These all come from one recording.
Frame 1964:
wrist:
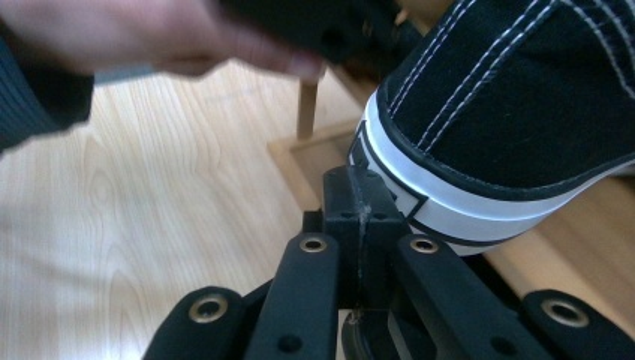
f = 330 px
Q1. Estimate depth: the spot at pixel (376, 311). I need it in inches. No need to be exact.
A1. About 3in

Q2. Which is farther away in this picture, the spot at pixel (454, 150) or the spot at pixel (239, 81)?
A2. The spot at pixel (239, 81)

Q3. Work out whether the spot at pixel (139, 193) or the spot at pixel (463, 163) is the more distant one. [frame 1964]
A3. The spot at pixel (139, 193)

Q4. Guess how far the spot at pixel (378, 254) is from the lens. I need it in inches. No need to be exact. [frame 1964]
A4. About 3in

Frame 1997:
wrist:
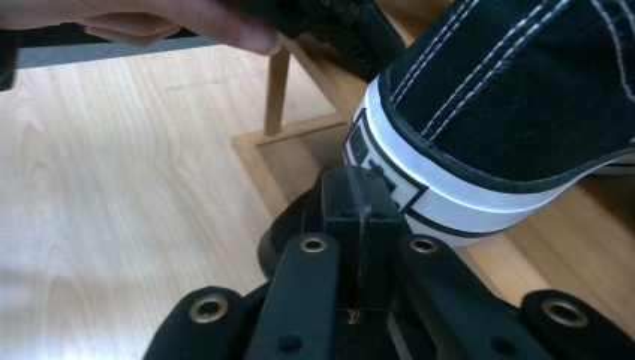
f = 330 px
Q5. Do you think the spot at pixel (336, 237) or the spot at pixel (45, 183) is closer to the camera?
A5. The spot at pixel (336, 237)

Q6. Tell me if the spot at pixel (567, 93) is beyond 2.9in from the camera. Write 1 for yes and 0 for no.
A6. 1

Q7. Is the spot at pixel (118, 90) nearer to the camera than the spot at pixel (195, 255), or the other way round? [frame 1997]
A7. The spot at pixel (195, 255)

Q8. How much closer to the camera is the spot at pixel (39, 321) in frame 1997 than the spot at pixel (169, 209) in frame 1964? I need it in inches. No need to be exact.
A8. 4in

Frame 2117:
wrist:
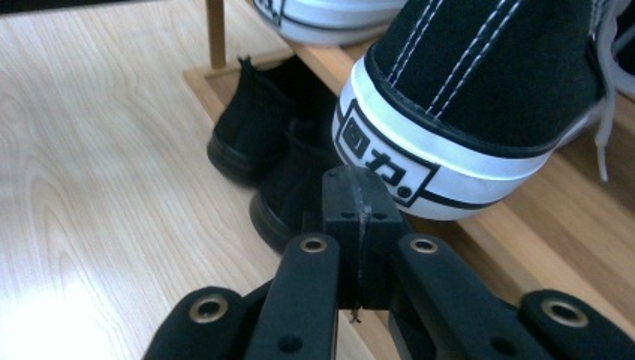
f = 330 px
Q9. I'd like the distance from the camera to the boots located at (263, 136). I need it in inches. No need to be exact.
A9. About 11in

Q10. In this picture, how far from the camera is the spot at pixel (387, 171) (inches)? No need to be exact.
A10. About 5in

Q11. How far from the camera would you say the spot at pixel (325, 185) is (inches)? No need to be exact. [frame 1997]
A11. About 4in

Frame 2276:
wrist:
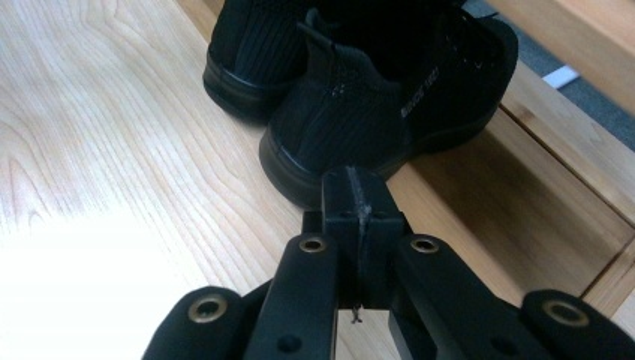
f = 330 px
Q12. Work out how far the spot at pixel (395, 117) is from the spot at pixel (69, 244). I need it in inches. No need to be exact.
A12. About 9in

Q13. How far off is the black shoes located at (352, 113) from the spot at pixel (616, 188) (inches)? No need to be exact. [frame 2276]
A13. About 11in

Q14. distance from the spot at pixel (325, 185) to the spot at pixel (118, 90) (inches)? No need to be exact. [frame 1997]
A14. About 15in

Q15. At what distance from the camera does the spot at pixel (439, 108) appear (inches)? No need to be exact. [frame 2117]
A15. About 5in

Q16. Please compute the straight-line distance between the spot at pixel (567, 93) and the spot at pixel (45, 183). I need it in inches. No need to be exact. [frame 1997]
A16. About 15in

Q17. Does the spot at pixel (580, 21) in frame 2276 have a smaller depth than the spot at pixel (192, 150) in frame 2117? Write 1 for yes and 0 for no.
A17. 1

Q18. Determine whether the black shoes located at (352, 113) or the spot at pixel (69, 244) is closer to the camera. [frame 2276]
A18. The black shoes located at (352, 113)

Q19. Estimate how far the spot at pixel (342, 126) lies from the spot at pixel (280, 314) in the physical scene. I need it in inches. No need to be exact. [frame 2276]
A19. About 6in

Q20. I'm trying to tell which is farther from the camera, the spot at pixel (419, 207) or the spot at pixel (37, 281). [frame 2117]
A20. The spot at pixel (37, 281)

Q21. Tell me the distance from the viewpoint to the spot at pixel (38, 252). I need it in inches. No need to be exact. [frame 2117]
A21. About 11in

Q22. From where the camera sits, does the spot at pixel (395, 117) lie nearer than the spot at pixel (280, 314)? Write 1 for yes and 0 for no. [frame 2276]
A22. 0

